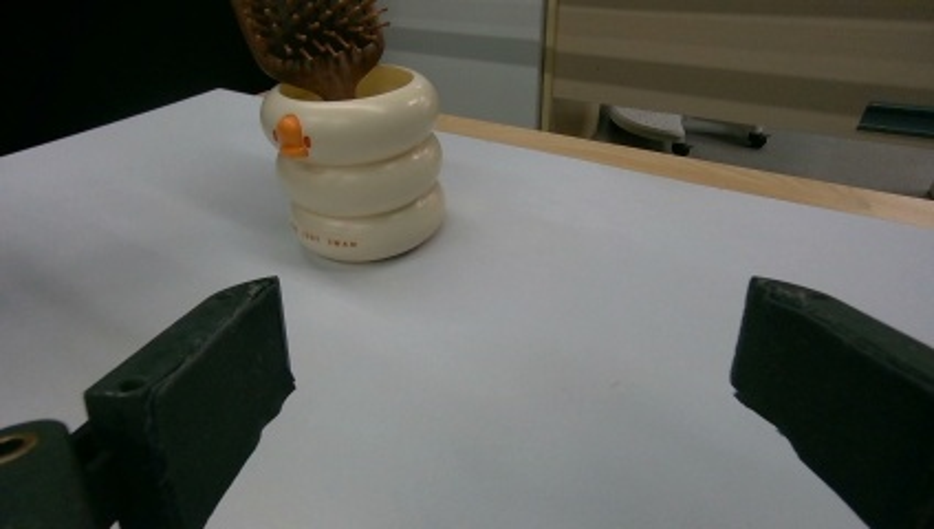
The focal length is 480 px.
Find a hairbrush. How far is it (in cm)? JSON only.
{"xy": [316, 45], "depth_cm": 26.8}
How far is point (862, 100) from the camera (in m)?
1.10
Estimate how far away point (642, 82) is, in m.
1.33
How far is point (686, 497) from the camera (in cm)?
17.5
